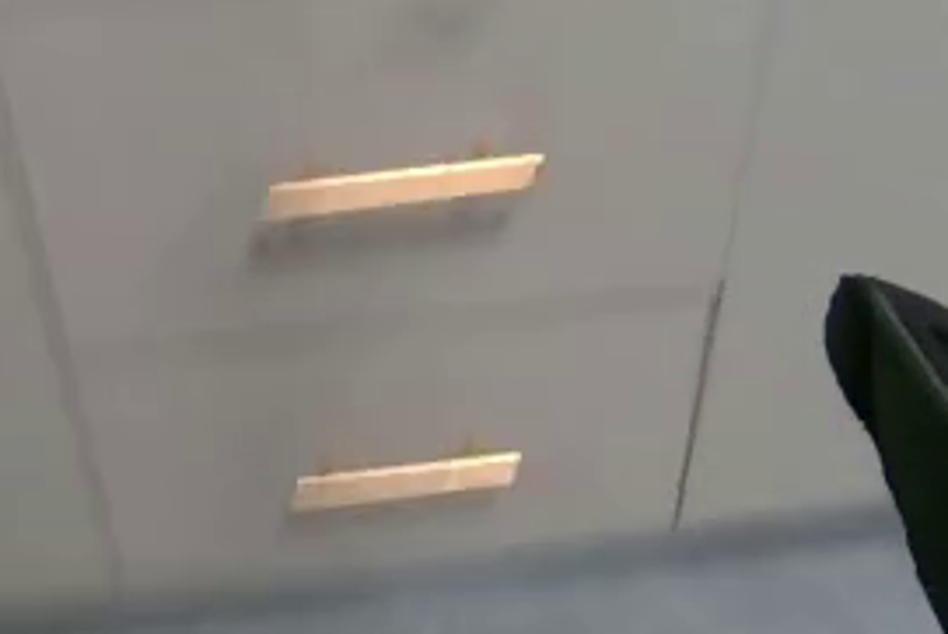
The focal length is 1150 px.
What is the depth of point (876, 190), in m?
0.72
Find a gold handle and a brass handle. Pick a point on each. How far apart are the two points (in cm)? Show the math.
Gold handle: at (470, 474), depth ~ 81.8 cm
Brass handle: at (491, 176), depth ~ 66.7 cm
Difference across the image ~ 19.2 cm
Depth difference = 81.8 - 66.7 = 15.1 cm
Total distance = sqrt(difference across the image**2 + depth difference**2) = sqrt(19.2**2 + 15.1**2) = 24.4 cm
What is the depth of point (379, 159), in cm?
65.5
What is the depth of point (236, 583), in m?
0.88
